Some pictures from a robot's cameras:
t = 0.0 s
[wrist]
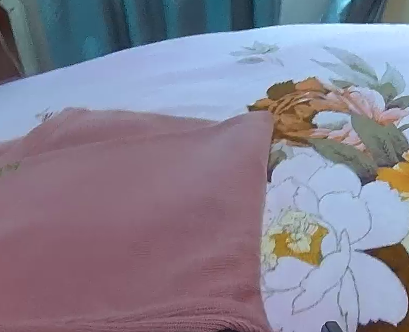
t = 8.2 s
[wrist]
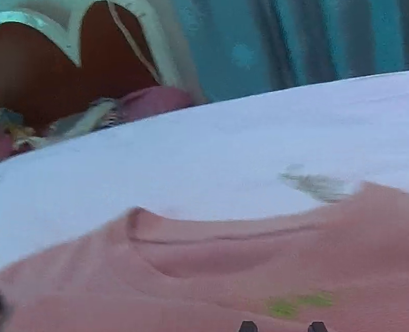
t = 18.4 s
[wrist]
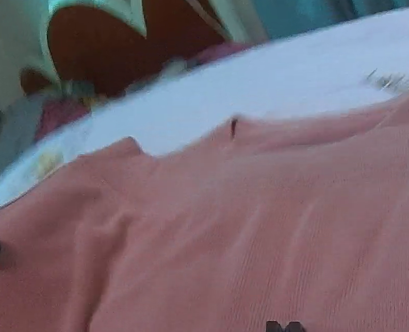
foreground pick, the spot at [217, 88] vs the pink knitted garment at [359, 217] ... the pink knitted garment at [359, 217]
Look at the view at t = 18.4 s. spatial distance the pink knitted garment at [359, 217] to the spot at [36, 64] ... 208.9 cm
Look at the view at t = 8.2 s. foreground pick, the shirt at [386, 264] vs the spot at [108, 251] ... the shirt at [386, 264]
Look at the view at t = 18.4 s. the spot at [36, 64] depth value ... 190.7 cm
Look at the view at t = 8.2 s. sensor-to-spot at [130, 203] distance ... 33.1 cm
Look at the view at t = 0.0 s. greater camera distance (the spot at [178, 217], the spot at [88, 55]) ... the spot at [88, 55]
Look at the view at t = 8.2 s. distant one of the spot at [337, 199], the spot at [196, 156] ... the spot at [196, 156]
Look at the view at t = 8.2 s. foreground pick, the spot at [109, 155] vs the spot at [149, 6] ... the spot at [109, 155]
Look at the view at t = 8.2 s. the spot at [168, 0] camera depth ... 124.7 cm
